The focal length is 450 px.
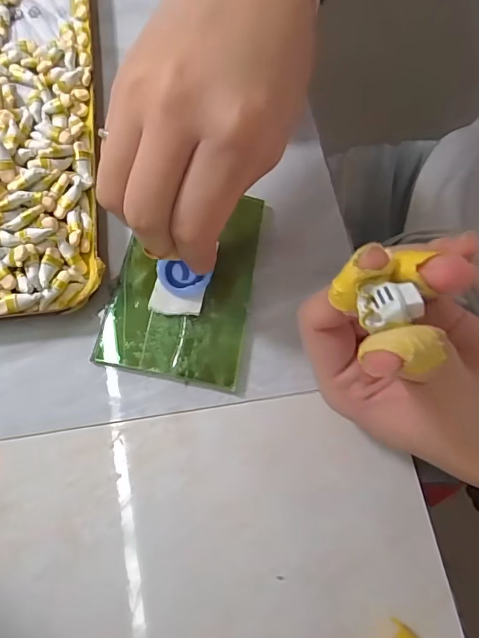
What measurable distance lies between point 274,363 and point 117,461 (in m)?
0.086

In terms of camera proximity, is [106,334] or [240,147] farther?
[106,334]

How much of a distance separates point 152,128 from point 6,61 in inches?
6.57

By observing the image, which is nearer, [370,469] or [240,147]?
[240,147]

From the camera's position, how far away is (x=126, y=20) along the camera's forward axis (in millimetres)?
264

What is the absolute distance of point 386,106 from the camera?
1.340 m

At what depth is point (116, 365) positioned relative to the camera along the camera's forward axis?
0.208m

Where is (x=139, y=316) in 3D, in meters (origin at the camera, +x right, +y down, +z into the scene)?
(-0.050, -0.001, 0.214)

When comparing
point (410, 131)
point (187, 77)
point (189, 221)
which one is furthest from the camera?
point (410, 131)

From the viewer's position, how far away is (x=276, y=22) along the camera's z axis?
15.0cm

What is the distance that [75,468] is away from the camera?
198 mm

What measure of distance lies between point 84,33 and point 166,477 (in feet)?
0.825

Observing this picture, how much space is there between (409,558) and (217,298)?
13.8 centimetres

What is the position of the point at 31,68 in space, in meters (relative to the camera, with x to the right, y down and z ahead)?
(-0.121, -0.145, 0.237)

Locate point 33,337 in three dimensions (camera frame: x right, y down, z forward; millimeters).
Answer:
(-103, 9, 209)

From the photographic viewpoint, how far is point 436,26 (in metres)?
1.223

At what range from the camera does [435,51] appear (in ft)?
4.140

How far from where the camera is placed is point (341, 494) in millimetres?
206

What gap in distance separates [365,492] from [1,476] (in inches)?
6.37

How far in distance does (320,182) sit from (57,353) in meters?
0.166

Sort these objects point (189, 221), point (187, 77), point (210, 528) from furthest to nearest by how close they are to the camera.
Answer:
point (210, 528) → point (189, 221) → point (187, 77)

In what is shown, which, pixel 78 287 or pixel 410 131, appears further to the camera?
pixel 410 131

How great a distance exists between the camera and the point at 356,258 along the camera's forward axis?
5.76 inches
